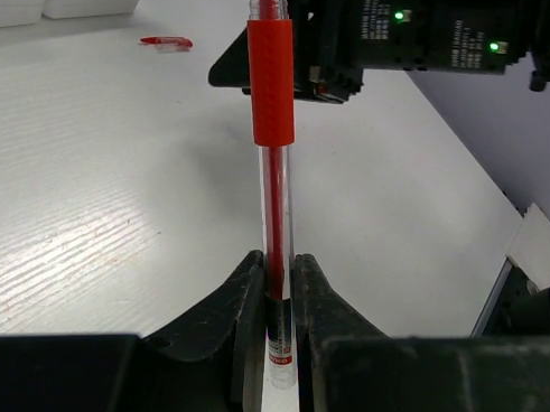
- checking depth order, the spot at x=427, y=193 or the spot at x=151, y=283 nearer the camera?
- The spot at x=151, y=283.
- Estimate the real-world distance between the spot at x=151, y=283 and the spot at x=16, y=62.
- About 7.4 inches.
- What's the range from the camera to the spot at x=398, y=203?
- About 19.4 inches.
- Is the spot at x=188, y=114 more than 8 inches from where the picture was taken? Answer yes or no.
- Yes.
